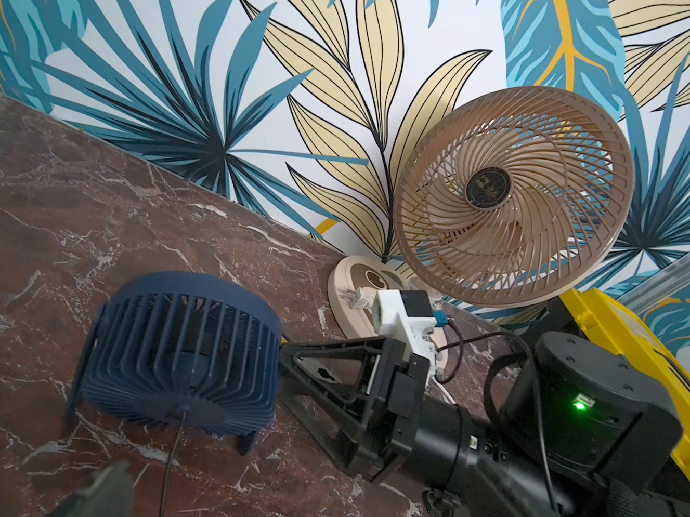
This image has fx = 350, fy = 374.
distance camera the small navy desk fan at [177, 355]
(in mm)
The small navy desk fan at [177, 355] lies at roughly 190 millimetres from the camera.

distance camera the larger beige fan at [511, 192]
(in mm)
The larger beige fan at [511, 192] lies at roughly 410 millimetres from the camera.

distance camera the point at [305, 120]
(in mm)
The point at [305, 120] lies at roughly 518 millimetres from the camera.

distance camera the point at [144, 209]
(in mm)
The point at [144, 209] lies at roughly 416 millimetres from the camera.

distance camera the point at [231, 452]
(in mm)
The point at [231, 452] lies at roughly 291 millimetres from the camera.

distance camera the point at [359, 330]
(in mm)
The point at [359, 330] lies at roughly 479 millimetres from the camera.

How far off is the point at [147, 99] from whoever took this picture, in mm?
The depth at the point at [147, 99] is 461 millimetres.

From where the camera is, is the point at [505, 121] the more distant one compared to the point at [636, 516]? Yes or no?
Yes.

